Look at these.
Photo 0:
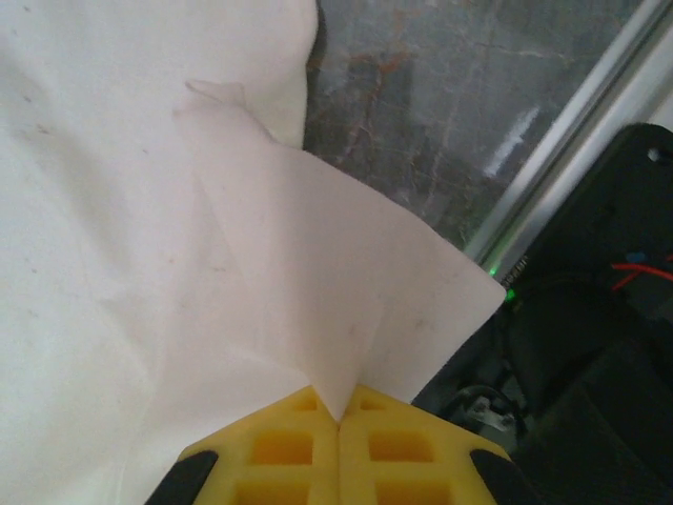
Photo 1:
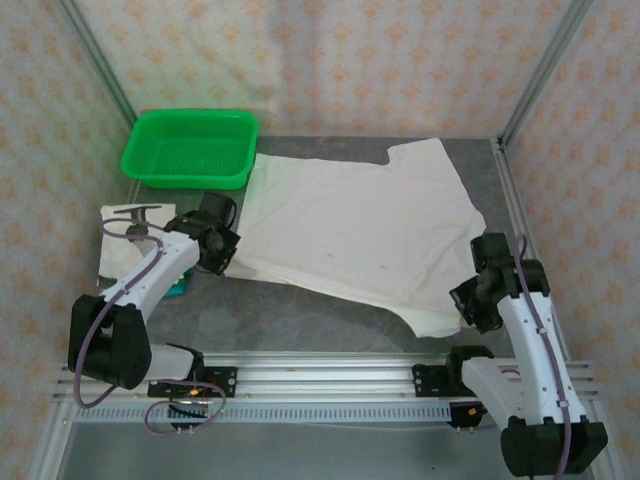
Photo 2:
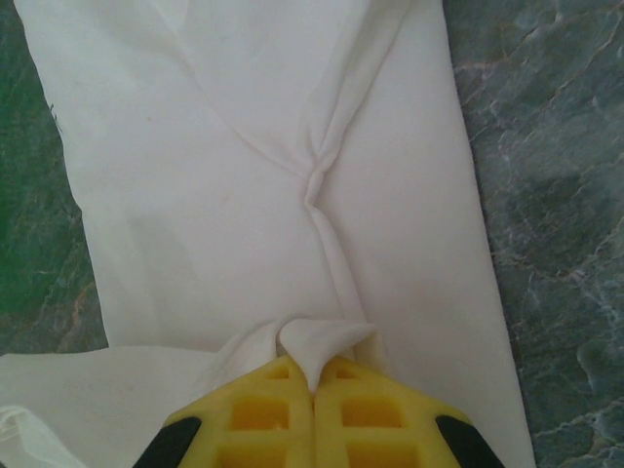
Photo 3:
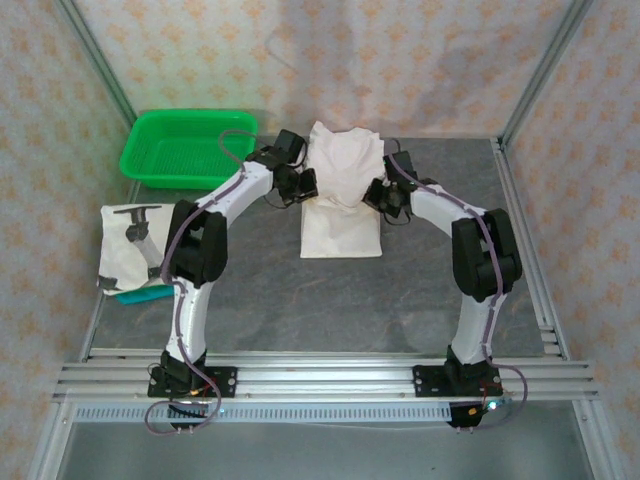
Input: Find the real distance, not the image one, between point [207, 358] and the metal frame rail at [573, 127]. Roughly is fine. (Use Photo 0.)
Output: 22 cm
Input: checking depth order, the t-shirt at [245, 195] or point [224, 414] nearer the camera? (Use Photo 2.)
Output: point [224, 414]
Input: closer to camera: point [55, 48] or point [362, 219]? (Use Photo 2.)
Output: point [362, 219]
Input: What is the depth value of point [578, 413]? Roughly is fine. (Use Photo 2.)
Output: 12 cm
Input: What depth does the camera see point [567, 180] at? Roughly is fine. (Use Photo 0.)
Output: 19 cm
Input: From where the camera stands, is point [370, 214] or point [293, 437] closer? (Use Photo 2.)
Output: point [293, 437]
